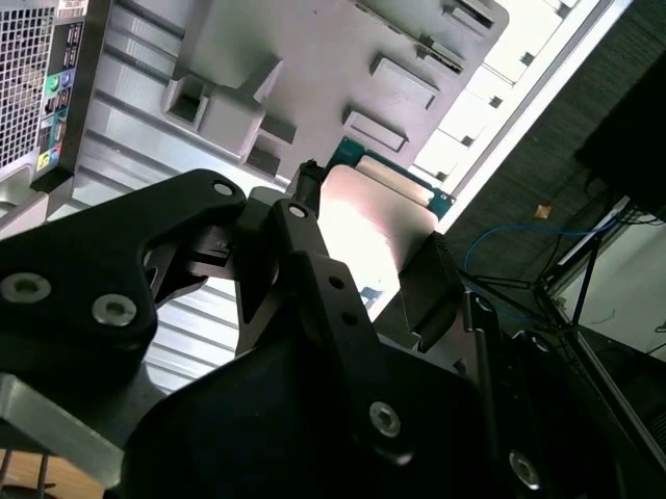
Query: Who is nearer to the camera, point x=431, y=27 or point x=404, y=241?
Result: Point x=404, y=241.
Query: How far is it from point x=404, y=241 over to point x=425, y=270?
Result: Roughly 15 mm.
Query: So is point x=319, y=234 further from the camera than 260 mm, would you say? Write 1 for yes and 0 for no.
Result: 0
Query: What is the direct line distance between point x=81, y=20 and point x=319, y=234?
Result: Roughly 312 mm.
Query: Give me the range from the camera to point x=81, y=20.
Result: Roughly 303 mm.
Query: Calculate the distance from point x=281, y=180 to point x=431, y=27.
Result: Roughly 179 mm.
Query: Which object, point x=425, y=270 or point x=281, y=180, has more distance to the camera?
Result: Point x=281, y=180.
